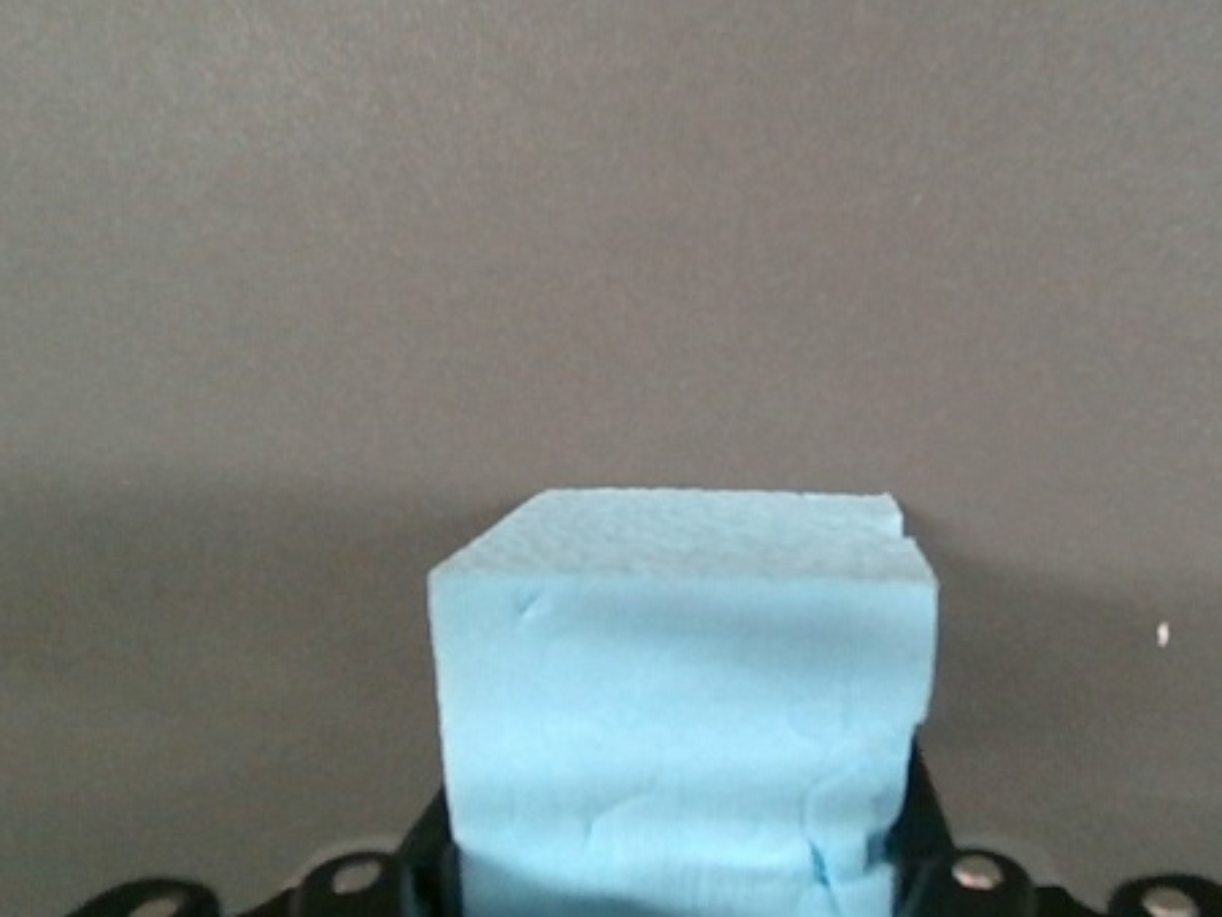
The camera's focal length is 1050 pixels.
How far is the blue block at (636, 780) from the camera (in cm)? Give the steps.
Physical size: about 5.4 cm
Edges: (447, 780), (904, 780)
Apparent size = 904 - 447 = 457 px
Depth = focal length * physical size / apparent size = 1050 * 5.4 / 457 = 12.4 cm
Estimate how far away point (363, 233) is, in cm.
16.9
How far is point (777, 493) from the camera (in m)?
0.17
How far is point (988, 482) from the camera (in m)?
0.17
